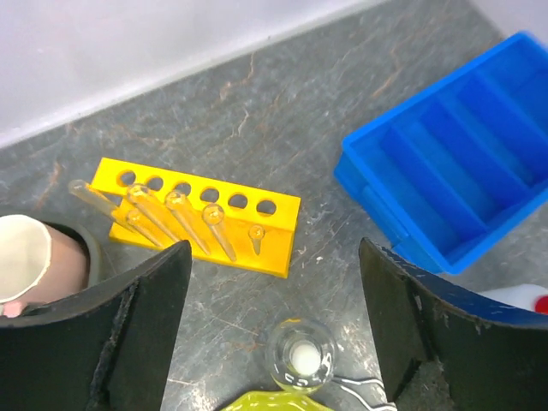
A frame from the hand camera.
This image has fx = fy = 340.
Should the camera swing right or left to carry the pink mug away from the centre of the view?
right
Suppose a robot drags the pink mug a little to the left. Relative to the image, is that toward the centre or away from the centre?
away from the centre
